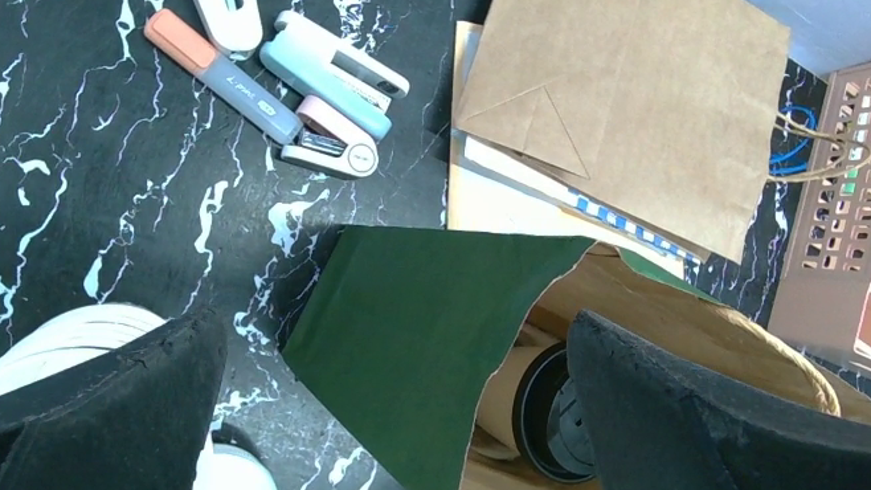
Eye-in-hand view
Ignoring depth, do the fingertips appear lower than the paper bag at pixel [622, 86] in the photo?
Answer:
Yes.
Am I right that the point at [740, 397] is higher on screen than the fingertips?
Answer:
No.
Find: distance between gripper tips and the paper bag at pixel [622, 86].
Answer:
16.8in.
